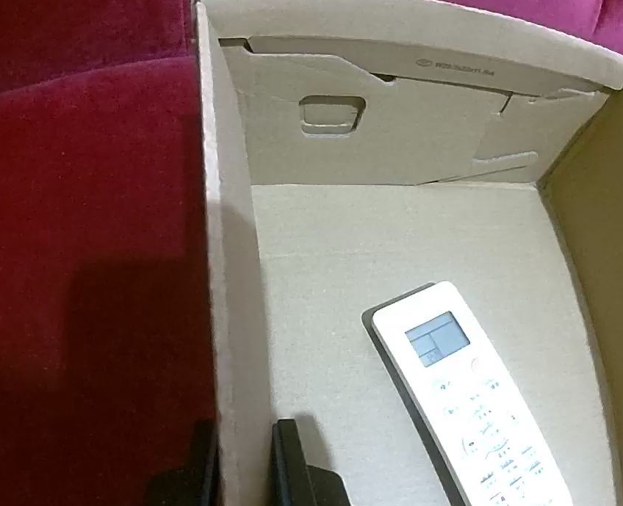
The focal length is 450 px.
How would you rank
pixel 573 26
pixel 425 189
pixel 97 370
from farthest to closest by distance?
pixel 573 26 > pixel 425 189 > pixel 97 370

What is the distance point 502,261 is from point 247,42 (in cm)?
17.1

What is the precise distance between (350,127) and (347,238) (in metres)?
0.056

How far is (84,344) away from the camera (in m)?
0.184

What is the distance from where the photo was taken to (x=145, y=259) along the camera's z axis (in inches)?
8.32

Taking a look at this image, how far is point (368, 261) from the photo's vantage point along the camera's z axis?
0.225 metres

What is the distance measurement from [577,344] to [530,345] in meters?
0.036

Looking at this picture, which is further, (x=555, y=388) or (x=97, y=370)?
(x=555, y=388)

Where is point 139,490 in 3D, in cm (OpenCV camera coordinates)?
(-6.7, 9.5, 15.4)

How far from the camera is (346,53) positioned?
171mm

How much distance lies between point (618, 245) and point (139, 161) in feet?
0.898

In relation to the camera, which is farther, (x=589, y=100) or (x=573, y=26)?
(x=573, y=26)

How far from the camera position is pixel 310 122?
205 mm

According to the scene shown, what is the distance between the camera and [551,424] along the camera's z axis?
197mm

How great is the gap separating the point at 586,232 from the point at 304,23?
194mm

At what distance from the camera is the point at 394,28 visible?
16.2 cm

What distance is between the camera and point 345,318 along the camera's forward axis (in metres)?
0.208

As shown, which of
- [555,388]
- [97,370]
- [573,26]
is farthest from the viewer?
[573,26]

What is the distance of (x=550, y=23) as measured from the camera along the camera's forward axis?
324mm

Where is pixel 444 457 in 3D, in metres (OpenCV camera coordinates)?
(0.057, 0.080, 0.166)

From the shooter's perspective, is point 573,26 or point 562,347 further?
point 573,26

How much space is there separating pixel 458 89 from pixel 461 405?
0.139 metres

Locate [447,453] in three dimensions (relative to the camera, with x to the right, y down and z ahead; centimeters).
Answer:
(5.8, 7.8, 16.5)
